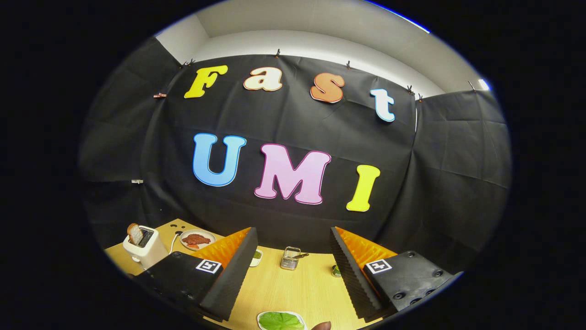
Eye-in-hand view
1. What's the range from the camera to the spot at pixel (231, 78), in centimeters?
69.5 centimeters.
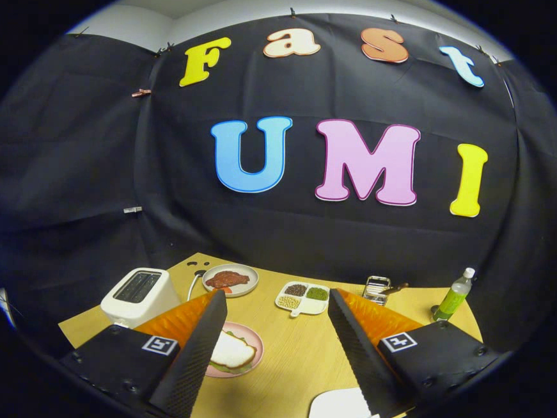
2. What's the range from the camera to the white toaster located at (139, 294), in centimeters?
34.2 centimeters.
